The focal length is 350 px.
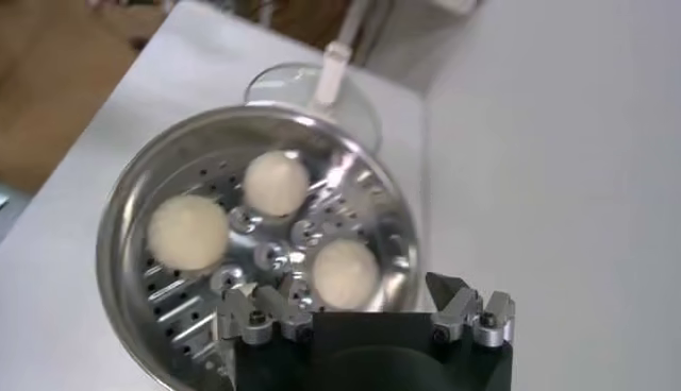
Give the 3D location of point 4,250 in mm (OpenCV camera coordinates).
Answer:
(-420, 66, 428)

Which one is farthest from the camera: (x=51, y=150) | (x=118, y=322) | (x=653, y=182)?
(x=51, y=150)

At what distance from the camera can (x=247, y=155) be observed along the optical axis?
0.437 m

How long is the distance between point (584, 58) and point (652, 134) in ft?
0.484

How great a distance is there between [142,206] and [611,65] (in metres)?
0.537

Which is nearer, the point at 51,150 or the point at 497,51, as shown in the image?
the point at 497,51

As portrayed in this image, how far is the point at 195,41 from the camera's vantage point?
71.0 centimetres

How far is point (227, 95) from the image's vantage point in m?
0.669

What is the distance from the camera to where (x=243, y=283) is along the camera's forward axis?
37.2cm

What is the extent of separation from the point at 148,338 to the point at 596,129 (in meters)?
0.512

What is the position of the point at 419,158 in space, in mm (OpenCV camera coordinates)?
(163, -83, 754)

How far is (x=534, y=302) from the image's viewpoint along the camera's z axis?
40.6 cm

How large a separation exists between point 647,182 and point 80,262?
65.0 cm

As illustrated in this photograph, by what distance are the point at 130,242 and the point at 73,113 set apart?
1.360 metres

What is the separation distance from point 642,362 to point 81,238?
63.5cm

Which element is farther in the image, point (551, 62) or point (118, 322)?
point (551, 62)

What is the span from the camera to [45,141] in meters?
1.247

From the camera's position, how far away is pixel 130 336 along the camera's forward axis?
0.856ft

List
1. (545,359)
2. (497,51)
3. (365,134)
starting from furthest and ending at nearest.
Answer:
(365,134) → (497,51) → (545,359)

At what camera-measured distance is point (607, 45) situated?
15.93 inches

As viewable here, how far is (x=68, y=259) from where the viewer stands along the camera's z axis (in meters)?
0.447

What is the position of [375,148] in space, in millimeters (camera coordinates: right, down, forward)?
(63, -101, 723)

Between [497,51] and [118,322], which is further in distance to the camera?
[497,51]
